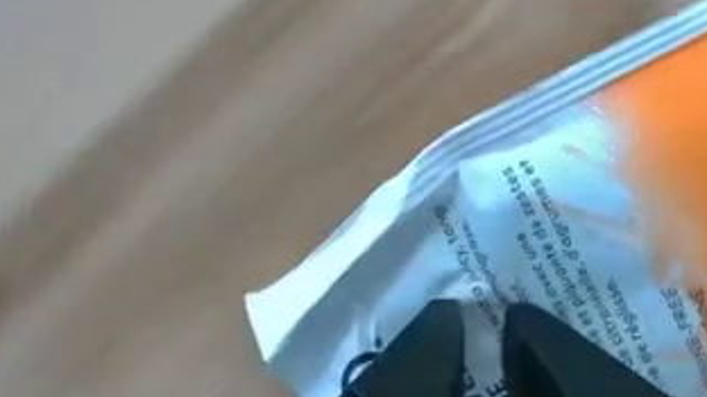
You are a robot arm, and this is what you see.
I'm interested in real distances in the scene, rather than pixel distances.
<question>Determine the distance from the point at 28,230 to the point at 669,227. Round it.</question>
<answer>Around 9 cm.</answer>
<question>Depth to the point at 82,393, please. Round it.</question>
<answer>The point at 82,393 sits about 11 cm away.</answer>
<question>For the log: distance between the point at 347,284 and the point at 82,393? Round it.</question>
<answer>Roughly 4 cm in a straight line.</answer>
